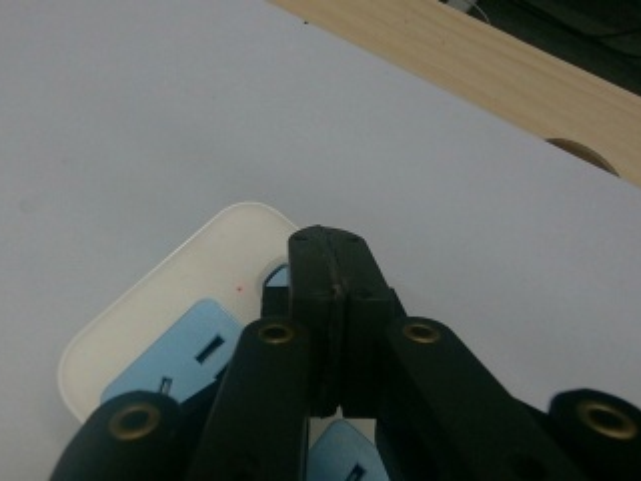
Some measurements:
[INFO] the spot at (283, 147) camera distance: 0.167 m
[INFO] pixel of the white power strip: (181, 271)
